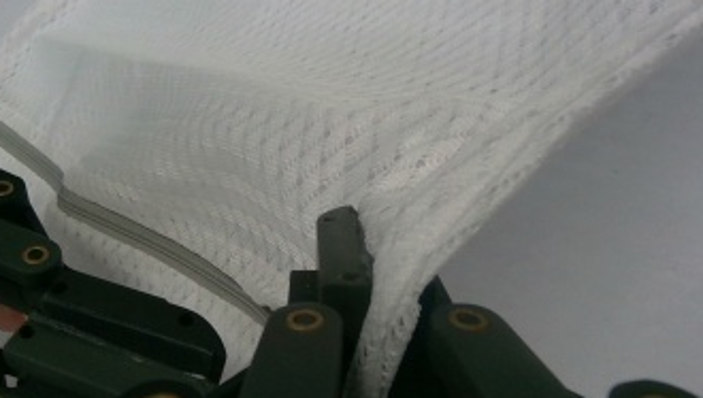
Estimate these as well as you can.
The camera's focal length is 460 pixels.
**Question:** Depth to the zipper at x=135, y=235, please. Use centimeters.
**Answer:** 17.5 centimeters

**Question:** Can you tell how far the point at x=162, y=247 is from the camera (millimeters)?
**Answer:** 167 millimeters

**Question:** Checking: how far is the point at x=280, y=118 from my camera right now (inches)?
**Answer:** 6.5 inches

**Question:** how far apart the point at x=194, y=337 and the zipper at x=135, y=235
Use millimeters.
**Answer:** 115 millimeters

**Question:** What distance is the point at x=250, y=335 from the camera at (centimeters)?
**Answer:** 13.6 centimeters

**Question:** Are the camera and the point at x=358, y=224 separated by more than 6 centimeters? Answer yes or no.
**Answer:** yes

